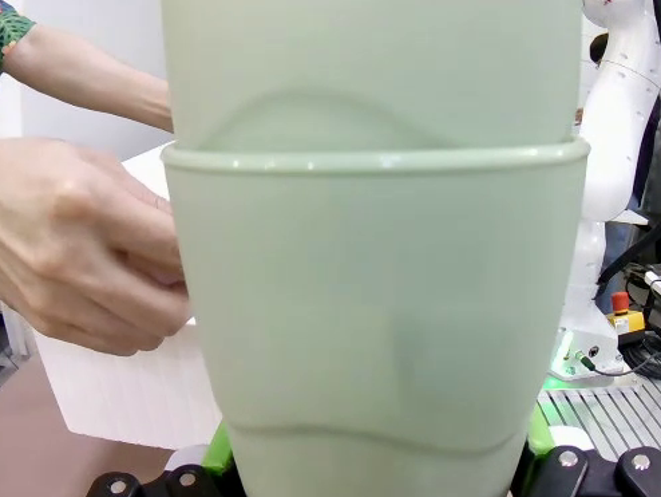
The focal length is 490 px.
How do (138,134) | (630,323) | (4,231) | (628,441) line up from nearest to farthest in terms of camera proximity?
(4,231)
(628,441)
(630,323)
(138,134)

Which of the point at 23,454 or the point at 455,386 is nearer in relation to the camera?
the point at 455,386

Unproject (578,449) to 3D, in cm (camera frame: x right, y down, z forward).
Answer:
(5.6, 4.5, 9.3)

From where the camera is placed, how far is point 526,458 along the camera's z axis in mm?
100

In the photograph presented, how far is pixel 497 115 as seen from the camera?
5.8 cm

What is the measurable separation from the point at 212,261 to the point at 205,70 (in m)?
0.028

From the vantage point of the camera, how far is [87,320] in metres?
0.183

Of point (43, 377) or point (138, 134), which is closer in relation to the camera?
point (43, 377)

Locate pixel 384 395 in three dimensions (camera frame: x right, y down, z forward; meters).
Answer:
(0.008, 0.023, 0.072)

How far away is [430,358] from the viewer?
2.71 inches

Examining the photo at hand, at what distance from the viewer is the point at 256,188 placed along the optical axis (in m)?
0.062

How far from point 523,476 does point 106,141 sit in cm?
258.9

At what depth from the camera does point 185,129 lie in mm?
69

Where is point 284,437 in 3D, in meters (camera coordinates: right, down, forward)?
(-0.008, 0.033, 0.080)

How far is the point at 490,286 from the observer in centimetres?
6.6

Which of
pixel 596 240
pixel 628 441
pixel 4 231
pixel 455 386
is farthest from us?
pixel 596 240

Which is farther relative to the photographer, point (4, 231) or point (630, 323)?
point (630, 323)

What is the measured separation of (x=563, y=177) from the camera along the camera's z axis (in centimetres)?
6.3

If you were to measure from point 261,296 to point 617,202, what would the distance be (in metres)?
0.730

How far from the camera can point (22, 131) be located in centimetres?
164.8

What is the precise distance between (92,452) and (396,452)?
16.44 inches
